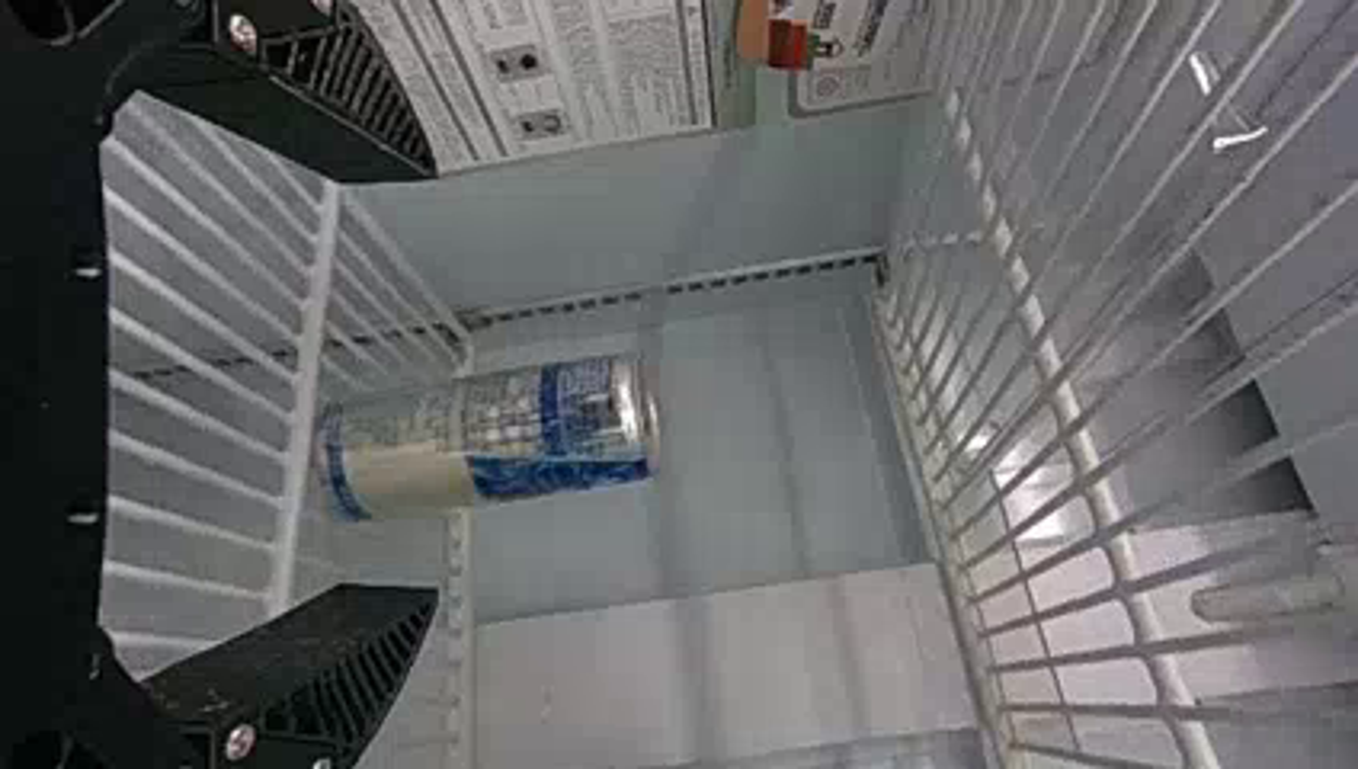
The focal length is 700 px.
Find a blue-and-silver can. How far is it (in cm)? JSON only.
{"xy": [494, 434], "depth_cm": 26.3}
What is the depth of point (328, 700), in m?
0.130
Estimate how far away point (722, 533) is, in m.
0.419
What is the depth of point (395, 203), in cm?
35.4
